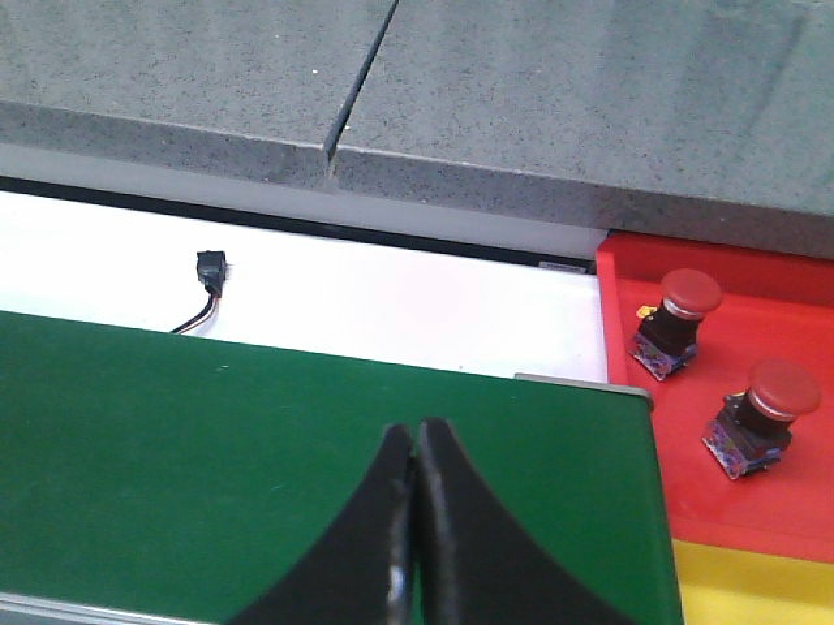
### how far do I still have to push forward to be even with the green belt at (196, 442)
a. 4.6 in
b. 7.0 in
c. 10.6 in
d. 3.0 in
b. 7.0 in

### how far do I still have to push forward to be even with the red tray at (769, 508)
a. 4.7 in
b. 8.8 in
b. 8.8 in

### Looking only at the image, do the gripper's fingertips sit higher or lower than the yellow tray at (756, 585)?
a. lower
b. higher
b. higher

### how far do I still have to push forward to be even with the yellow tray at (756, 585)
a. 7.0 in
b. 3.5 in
a. 7.0 in

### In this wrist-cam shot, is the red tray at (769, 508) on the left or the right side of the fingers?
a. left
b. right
b. right

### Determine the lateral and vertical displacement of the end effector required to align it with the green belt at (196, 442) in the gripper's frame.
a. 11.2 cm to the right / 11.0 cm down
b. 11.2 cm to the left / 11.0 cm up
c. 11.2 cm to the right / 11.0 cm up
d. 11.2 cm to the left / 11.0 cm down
d. 11.2 cm to the left / 11.0 cm down

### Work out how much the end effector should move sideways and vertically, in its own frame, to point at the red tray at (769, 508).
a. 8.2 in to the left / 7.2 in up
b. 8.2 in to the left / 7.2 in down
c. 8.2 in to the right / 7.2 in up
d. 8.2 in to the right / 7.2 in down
d. 8.2 in to the right / 7.2 in down

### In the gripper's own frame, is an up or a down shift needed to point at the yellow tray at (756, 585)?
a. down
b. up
a. down

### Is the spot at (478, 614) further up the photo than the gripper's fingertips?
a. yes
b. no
b. no

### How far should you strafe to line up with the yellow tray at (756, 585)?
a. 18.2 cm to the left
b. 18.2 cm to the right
b. 18.2 cm to the right

